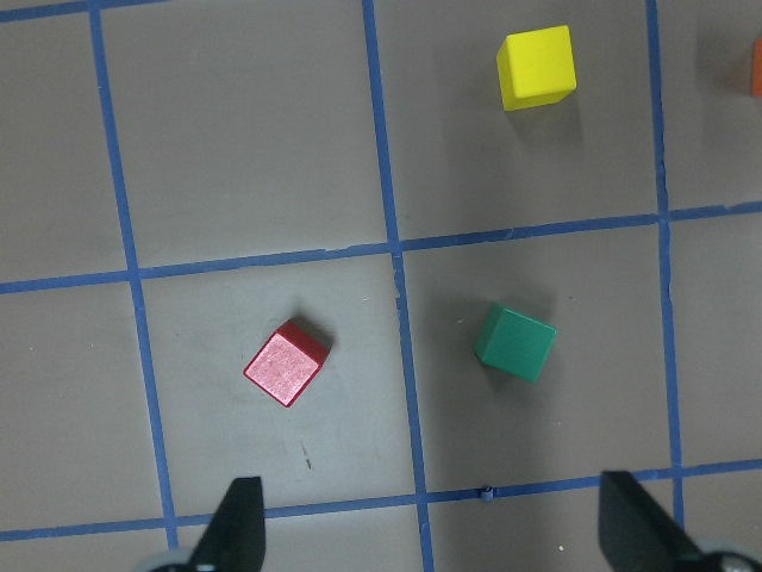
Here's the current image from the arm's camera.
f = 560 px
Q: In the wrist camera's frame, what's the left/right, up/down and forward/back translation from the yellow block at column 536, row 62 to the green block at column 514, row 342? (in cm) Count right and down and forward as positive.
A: [-1.2, 22.2, 2.2]
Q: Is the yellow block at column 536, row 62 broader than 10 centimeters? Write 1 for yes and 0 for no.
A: 0
